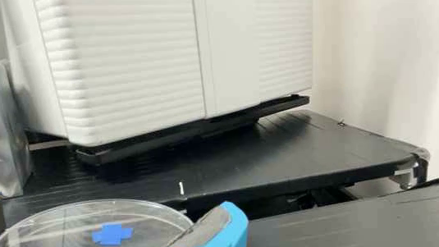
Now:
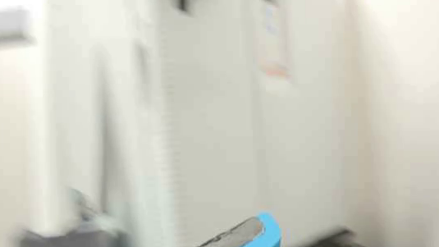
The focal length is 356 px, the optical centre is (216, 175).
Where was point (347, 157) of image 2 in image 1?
[312, 3]
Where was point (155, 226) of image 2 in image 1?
[51, 72]
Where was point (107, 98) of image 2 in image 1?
out of view
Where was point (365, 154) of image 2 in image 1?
[336, 4]
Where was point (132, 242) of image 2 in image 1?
[35, 99]
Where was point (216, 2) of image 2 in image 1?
out of view
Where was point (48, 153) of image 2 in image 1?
out of view
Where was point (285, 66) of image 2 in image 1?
out of view
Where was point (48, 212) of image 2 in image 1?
out of view
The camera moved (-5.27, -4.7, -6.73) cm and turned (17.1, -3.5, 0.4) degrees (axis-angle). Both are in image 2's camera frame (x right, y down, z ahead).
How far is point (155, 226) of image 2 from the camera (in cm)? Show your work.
Match in image 1: (51, 72)
Lens distortion: small
Without the rotation = (51, 72) rotated by (-17.1, 3.5, -0.4) degrees = (82, 183)
Shift in x = 82 − 155 = -73 px
Pixels from centre = 82 − 216 = -134 px
Depth = (focal length × move right − pixels from centre × move ahead) ÷ shift = (356 × (-5.27) − (-134) × (-6.73)) ÷ (-73) = (-1876.12 − 901.82) ÷ (-73) = -2777.94 ÷ (-73) = 38.1 cm
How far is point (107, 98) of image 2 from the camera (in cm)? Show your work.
Match in image 1: out of view, so can't triangulate
Depth ≈ 41.6 cm
